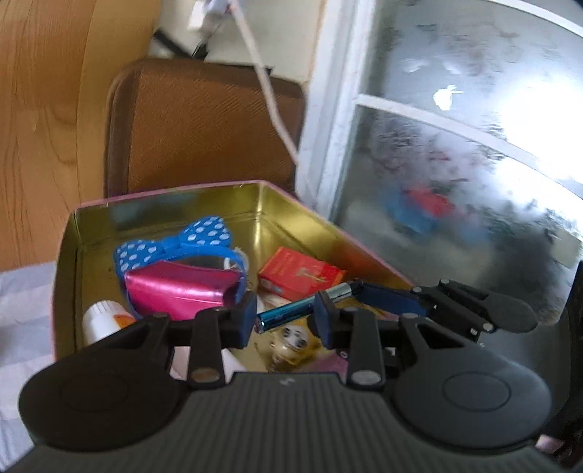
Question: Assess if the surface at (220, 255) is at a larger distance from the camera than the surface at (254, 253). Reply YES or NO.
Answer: NO

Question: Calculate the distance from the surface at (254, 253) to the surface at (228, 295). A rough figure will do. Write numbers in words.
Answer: one hundred eighty-four millimetres

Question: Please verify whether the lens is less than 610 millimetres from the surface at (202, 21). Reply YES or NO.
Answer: YES

